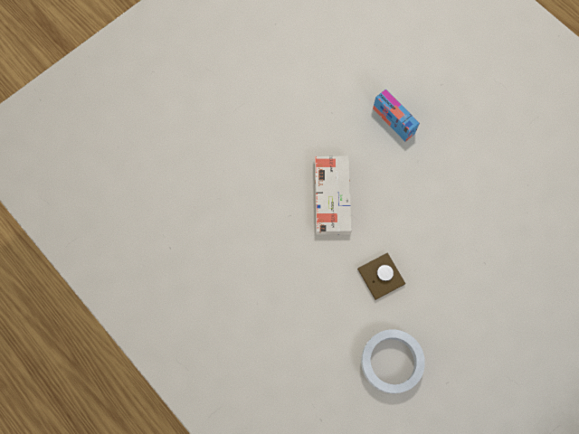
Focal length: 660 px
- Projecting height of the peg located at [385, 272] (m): 0.009
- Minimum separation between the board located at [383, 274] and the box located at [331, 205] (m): 0.060
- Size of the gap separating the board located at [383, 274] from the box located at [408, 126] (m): 0.217
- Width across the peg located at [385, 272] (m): 0.027
